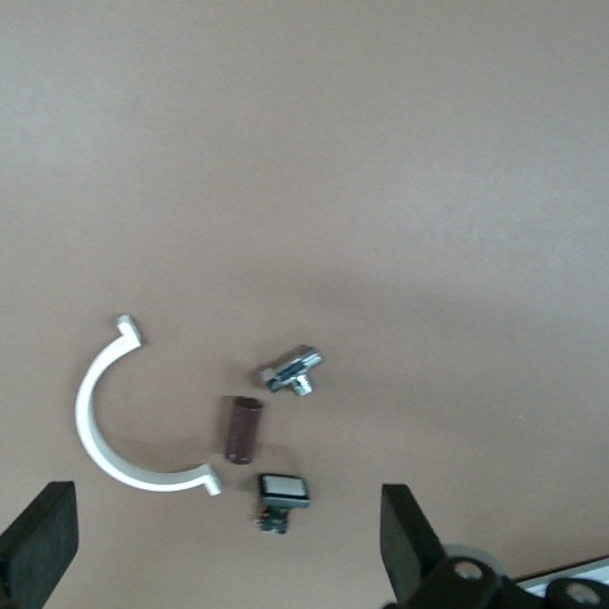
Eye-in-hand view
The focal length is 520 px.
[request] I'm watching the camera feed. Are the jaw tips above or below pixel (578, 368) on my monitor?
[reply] below
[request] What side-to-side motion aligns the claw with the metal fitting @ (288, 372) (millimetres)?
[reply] right by 36 millimetres
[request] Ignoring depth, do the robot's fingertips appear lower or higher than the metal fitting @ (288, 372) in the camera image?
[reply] lower
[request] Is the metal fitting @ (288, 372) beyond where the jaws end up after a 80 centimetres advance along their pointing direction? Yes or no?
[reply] no
